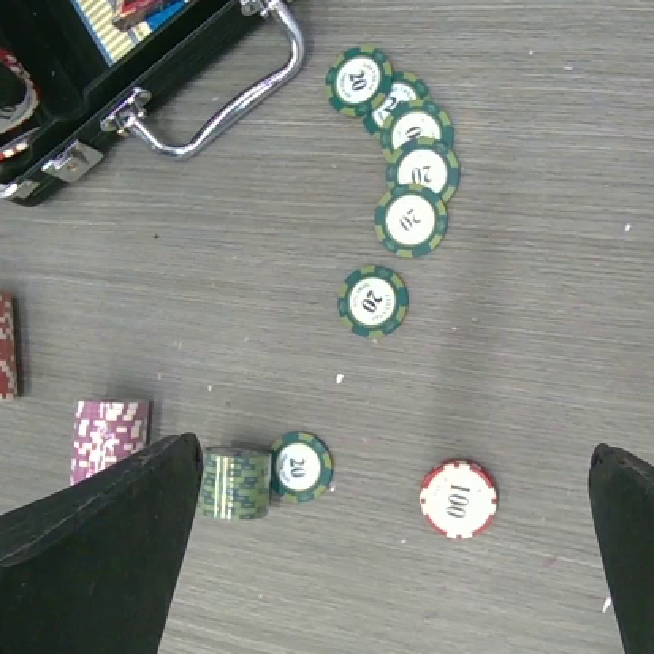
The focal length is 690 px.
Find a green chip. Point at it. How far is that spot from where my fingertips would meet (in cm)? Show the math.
Where the fingertips would meet: at (388, 460), depth ~ 14.9 cm
Green chip: at (372, 293), depth ~ 38.1 cm
Ahead = object depth - fingertip depth = 38.1 - 14.9 = 23.2 cm
Right of the fingertips ~ -1.4 cm
Down from the fingertips ~ -6.6 cm
Straight-line distance = sqrt(ahead**2 + right**2 + down**2) = sqrt(23.2**2 + (-1.4)**2 + (-6.6)**2) = 24.2 cm
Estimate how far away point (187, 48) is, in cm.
37.6
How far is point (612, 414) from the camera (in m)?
0.35
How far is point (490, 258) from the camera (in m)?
0.37
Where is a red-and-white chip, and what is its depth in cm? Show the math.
Pixel: (456, 498)
Edges: (458, 460), (458, 537)
Apparent size = 537 - 460 = 77 px
Actual size ~ 4.1 cm
Distance = focal length * actual size / apparent size = 690 * 4.1 / 77 = 36.7 cm
